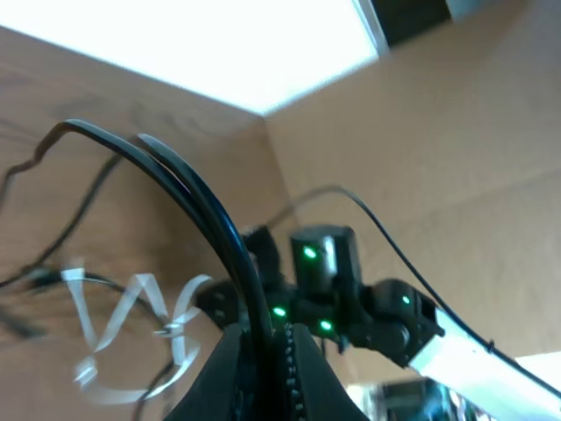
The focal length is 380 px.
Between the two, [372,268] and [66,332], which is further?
[372,268]

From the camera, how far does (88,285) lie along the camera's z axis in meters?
0.426

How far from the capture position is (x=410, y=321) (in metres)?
0.382

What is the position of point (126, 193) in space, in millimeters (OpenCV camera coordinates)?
(-217, -24, 528)

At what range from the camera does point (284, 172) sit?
110.6cm

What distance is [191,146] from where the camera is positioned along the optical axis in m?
0.720

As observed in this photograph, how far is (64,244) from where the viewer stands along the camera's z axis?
41.7cm

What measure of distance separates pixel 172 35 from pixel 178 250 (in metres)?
0.333

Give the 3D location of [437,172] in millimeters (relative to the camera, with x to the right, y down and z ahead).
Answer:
(392, -95, 958)

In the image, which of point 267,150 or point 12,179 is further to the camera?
point 267,150

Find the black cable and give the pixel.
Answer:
(194, 185)

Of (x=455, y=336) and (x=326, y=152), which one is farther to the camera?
(x=326, y=152)

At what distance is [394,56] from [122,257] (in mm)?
827

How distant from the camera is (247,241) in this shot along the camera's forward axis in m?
0.464

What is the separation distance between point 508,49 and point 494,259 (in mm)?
487

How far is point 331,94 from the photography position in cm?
103.9

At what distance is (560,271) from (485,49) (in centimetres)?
54.1

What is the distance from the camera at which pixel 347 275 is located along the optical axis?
1.319ft
